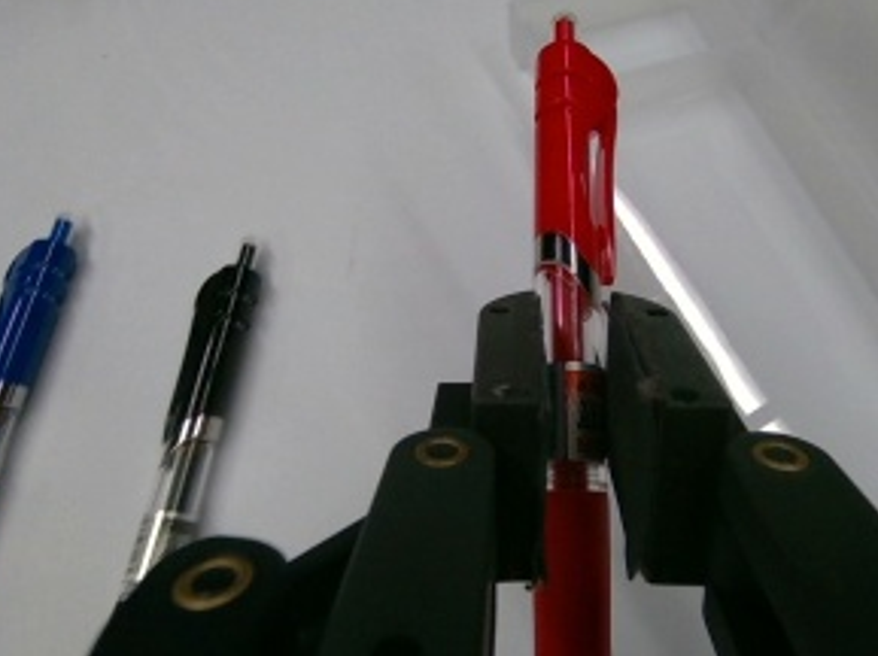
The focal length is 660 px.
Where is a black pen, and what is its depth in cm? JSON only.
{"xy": [226, 293], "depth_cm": 18.1}
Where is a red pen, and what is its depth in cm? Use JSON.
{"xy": [575, 92], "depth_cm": 12.1}
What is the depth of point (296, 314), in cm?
18.8
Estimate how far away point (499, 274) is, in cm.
19.4
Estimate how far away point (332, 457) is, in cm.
17.0
